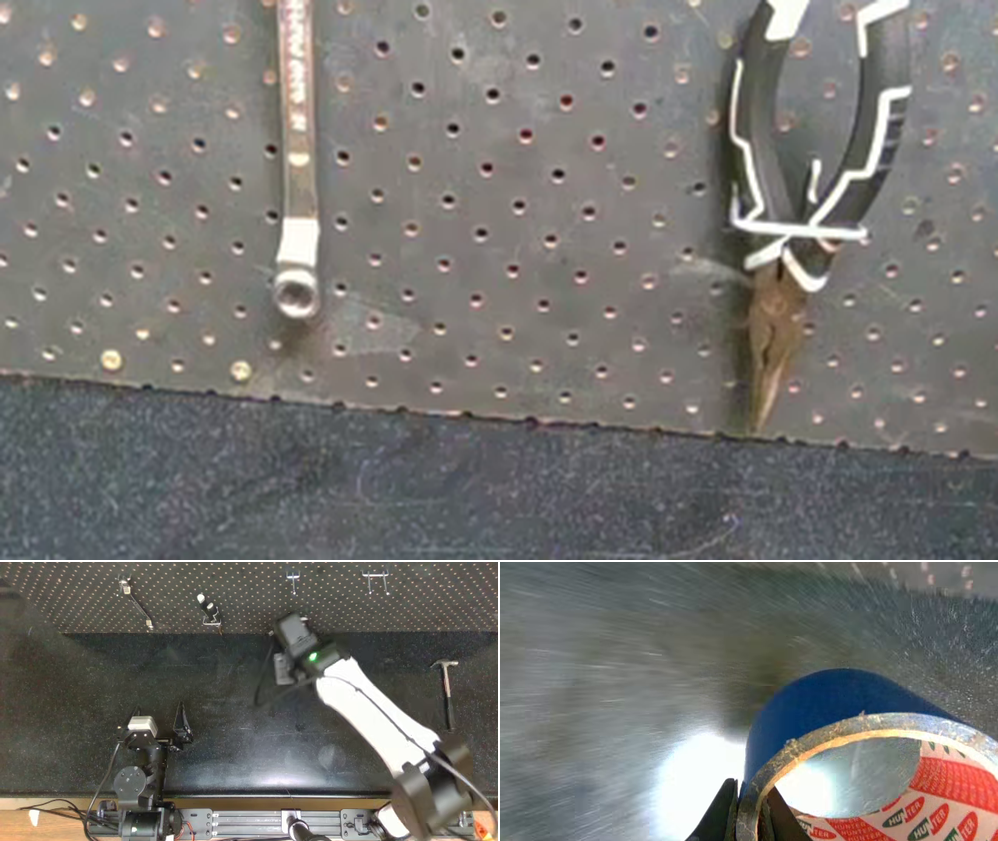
[request] How far back from the lens is pixel (604,175)? Round it.
[reply] I'd estimate 34 cm.
[request] In three-dimensional space, how far apart are pixel (572,363) and the wrench seen at (287,67)? Round it.
[reply] roughly 15 cm
[request] How far into the scene is the wrench seen at (287,67), counting from the camera? Round it.
[reply] Estimated at 31 cm.
[request] How far into the scene is pixel (633,81), counting from the camera? Round it.
[reply] Depth: 32 cm.
[request] Compute the depth of pixel (572,363) in camera coordinates. Round it.
[reply] It's about 37 cm away.
[request] 62 cm: is pixel (170,115) farther than that from the camera? Return a boolean.
[reply] False
[request] Please give distance of pixel (633,81) from pixel (87,120). Round it.
[reply] About 19 cm, straight-line.
